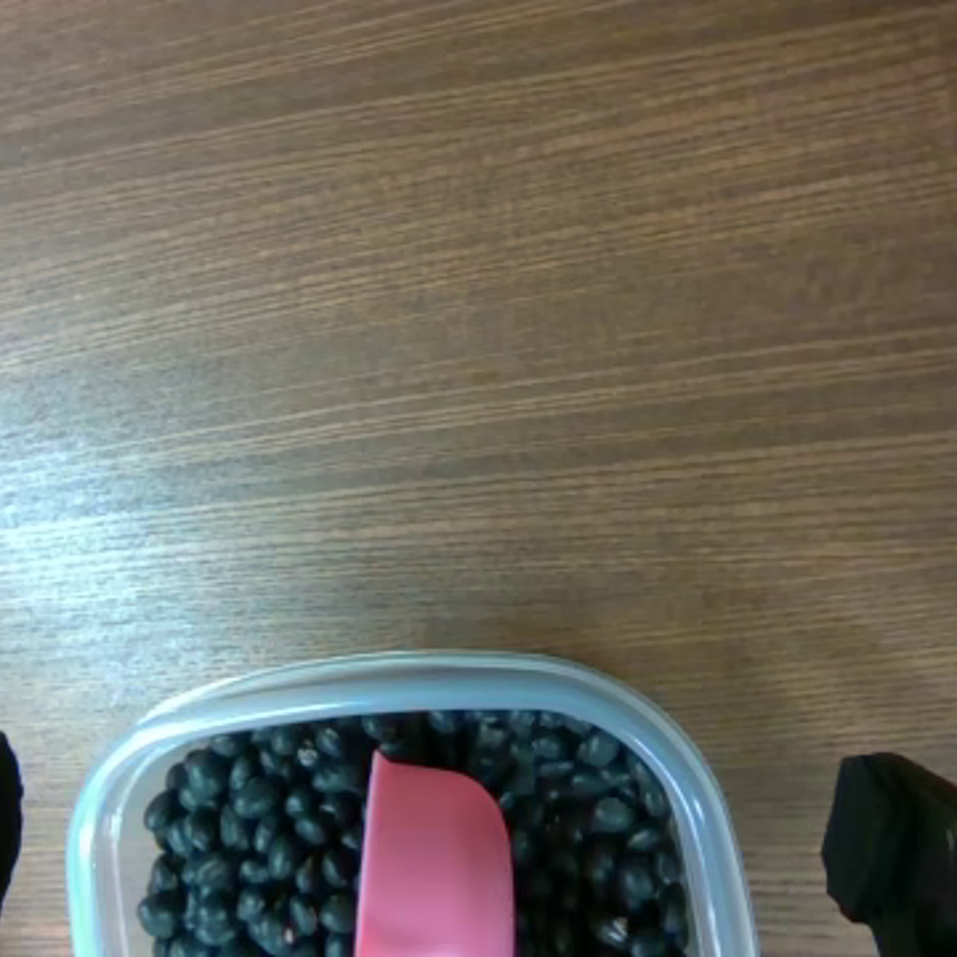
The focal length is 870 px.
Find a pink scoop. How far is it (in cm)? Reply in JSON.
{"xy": [437, 846], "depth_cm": 19.4}
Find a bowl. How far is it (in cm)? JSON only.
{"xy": [408, 679], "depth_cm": 19.7}
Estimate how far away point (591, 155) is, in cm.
26.0
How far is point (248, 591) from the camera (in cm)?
28.4
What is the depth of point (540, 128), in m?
0.264
